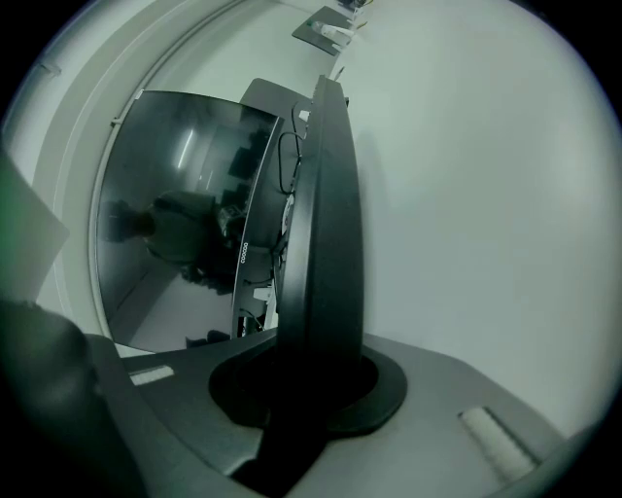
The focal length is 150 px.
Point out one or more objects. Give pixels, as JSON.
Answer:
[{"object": "keyboard", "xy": [326, 214]}]

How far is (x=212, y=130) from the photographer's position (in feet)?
0.676

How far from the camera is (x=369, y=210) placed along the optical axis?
0.506 ft

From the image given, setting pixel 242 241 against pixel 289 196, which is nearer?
pixel 242 241

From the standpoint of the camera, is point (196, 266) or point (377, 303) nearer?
point (377, 303)

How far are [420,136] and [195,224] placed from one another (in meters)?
0.356

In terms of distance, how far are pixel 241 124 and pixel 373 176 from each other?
28.2 centimetres

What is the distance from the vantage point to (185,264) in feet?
0.780

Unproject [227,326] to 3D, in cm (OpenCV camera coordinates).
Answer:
(-19.7, 17.7, 29.8)

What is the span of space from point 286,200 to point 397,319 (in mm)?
423

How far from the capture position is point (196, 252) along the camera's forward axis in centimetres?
24.5

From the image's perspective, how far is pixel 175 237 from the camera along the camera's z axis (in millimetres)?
221

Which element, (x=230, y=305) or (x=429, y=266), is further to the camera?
(x=230, y=305)

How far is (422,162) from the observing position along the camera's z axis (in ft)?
0.333

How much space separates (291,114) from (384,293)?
1.498 feet

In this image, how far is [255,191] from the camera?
0.888ft

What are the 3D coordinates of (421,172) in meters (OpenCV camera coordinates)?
(0.096, -0.069, 0.103)

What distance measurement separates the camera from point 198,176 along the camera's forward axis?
0.717ft
